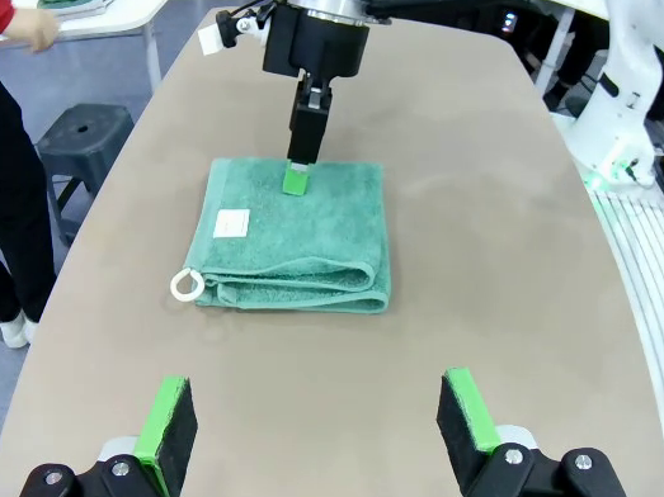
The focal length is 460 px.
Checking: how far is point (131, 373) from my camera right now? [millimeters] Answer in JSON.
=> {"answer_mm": 341}
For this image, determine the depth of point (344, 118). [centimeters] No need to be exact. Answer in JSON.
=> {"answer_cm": 59}
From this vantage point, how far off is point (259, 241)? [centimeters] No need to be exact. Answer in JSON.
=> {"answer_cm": 42}
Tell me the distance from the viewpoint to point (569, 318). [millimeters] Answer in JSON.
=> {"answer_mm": 418}
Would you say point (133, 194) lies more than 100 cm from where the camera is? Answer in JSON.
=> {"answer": false}
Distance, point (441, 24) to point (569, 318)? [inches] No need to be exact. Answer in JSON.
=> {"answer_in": 66}
